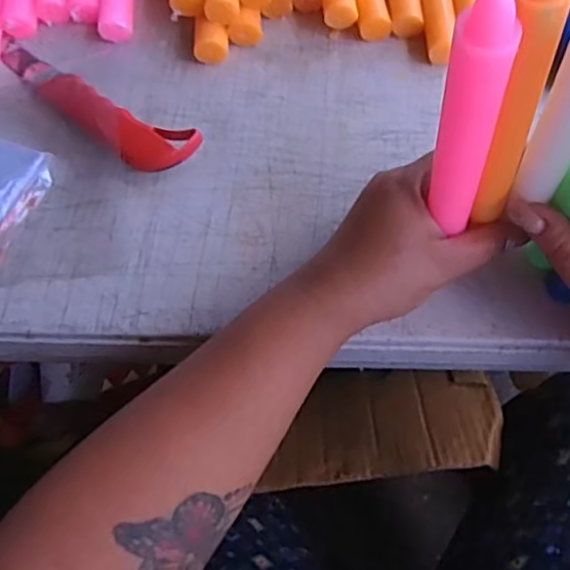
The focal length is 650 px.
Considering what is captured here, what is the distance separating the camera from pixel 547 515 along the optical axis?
471 millimetres

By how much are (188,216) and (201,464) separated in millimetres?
159

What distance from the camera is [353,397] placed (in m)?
0.618

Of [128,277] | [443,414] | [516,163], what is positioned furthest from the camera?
[443,414]

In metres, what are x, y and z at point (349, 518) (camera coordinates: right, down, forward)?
(0.106, 0.355, 1.037)

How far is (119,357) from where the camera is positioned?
1.379 ft

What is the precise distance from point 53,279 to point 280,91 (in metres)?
0.188

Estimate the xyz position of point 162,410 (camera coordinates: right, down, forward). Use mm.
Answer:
(-54, 57, 323)

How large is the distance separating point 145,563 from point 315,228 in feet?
0.644

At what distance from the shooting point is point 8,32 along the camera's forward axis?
1.589ft

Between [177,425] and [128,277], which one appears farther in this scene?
[128,277]

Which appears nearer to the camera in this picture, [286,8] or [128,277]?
[128,277]

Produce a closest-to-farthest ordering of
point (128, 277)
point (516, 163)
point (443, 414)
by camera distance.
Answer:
point (516, 163) < point (128, 277) < point (443, 414)

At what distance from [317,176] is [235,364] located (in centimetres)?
14.5

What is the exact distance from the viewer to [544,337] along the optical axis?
0.357m

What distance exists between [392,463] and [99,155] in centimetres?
32.6

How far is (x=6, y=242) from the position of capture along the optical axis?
16.63 inches

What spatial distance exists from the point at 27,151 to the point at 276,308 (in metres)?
0.217

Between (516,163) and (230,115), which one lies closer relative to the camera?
(516,163)

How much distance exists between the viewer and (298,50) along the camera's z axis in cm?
45.9

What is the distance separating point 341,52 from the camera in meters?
0.453

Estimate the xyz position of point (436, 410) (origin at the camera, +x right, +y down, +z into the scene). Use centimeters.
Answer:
(13.7, 11.0, 57.9)

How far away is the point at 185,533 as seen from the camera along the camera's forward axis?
318mm
